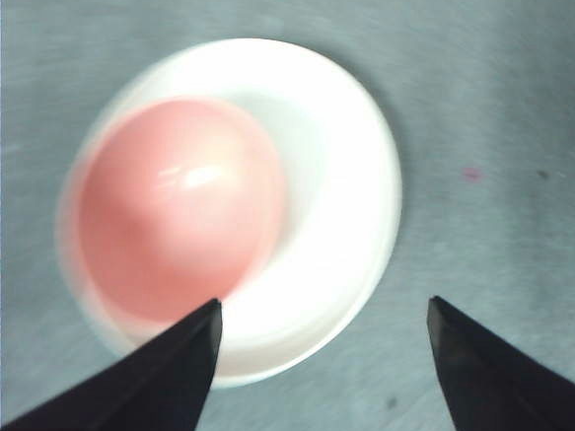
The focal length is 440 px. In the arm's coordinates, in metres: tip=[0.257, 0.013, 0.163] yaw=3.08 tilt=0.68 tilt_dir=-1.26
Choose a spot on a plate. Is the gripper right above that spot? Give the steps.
Plate: pixel (335, 197)
Going straight down, the gripper lands at: (392, 318)
Offset right in the picture: about -0.031 m
Offset up in the picture: about 0.070 m
Picture right, in the arm's axes = (cos(yaw), sin(yaw)) = (cos(3.08), sin(3.08)) = (-0.998, 0.062)
Picture up, in the arm's axes = (-sin(yaw), cos(yaw)) = (-0.062, -0.998)
Move = offset right * picture right + offset up * picture up = -0.031 * (-0.998, 0.062) + 0.070 * (-0.062, -0.998) = (0.027, -0.072) m
Target = tip + move = (0.257, 0.013) + (0.027, -0.072) = (0.284, -0.059) m
Distance to move = sqrt(0.027^2 + (-0.072)^2) = 0.077 m
Lined up (within 0.02 m)? 0.077 >= 0.02, so no
